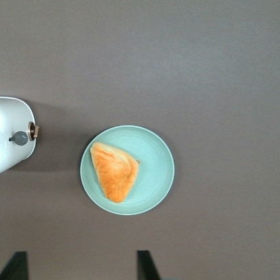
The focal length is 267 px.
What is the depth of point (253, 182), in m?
0.575
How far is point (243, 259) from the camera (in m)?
0.621
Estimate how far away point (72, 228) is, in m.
0.632
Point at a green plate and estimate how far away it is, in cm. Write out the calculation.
Pixel: (156, 145)
Edges: (80, 170), (174, 170)
Size in pixels = 174 - 80 = 94 px
Physical size ~ 20.0 cm
Distance = focal length * physical size / size in pixels = 267 * 20.0 / 94 = 56.8 cm
